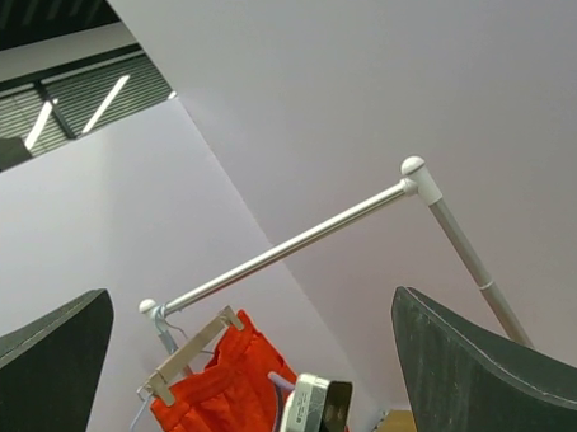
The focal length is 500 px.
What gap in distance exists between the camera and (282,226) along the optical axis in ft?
3.894

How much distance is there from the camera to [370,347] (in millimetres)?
1189

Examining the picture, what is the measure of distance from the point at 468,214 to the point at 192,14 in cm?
69.5

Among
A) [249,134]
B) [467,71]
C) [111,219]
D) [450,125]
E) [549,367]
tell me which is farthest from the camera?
[249,134]

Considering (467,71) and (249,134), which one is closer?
(467,71)

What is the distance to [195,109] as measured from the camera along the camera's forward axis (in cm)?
120.1

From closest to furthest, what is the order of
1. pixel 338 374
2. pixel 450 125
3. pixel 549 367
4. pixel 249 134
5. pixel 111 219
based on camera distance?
pixel 549 367, pixel 450 125, pixel 111 219, pixel 249 134, pixel 338 374

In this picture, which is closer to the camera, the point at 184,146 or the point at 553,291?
the point at 553,291

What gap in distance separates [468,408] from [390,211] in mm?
898

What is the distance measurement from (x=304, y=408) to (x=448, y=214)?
0.412m

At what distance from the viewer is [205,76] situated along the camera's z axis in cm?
113.2

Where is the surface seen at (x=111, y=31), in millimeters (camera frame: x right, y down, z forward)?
(-1279, -1330, 3578)

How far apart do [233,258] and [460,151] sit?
566 mm

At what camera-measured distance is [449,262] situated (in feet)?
3.092

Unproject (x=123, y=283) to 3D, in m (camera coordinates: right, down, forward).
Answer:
(-0.331, 0.137, 0.986)

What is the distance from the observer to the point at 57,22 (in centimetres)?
321.5

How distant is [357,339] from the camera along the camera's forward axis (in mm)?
1208

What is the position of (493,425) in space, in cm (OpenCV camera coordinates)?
(3.4, 3.5, 8.3)

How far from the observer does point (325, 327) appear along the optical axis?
1259 mm

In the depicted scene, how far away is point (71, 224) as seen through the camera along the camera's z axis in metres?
0.960

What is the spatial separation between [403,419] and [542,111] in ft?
2.525

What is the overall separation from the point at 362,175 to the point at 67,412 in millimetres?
890

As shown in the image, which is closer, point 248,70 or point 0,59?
point 248,70
